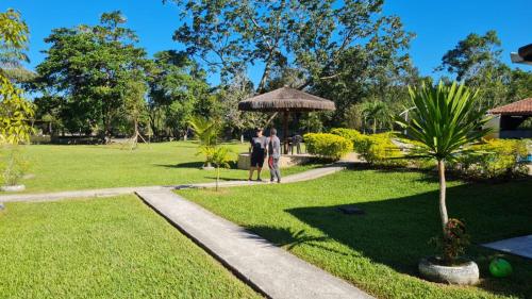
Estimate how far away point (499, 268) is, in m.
4.754
